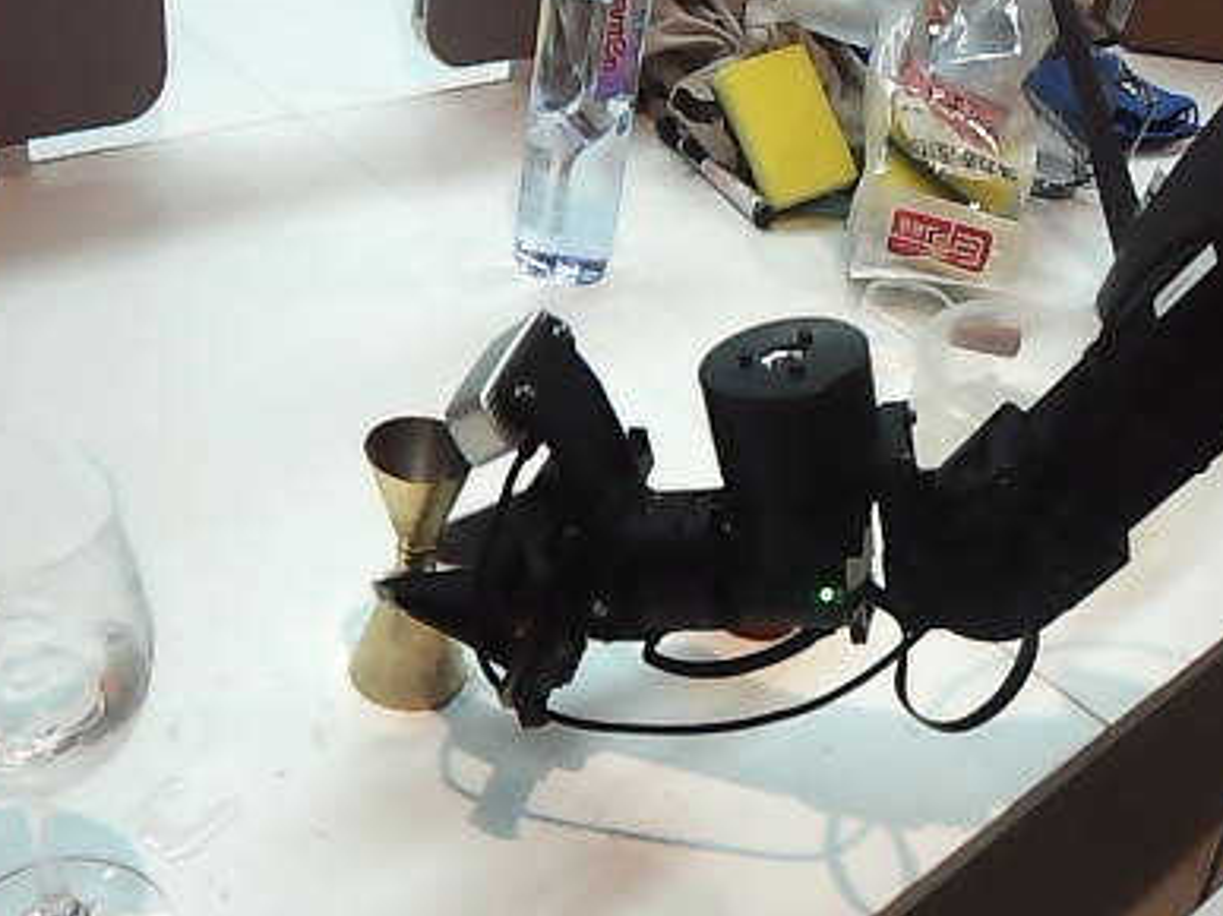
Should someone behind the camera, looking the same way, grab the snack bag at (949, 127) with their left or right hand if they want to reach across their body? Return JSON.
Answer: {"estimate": "left"}
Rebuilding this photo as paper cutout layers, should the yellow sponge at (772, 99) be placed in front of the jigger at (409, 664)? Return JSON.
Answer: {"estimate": "no"}
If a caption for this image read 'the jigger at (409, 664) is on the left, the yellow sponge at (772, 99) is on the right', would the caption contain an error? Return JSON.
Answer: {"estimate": "no"}
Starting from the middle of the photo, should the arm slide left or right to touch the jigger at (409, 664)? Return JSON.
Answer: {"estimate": "left"}
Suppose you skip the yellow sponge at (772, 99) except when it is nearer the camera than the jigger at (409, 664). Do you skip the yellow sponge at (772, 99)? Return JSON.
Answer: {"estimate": "yes"}
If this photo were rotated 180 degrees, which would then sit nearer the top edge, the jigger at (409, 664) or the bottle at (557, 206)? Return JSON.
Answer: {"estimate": "the jigger"}
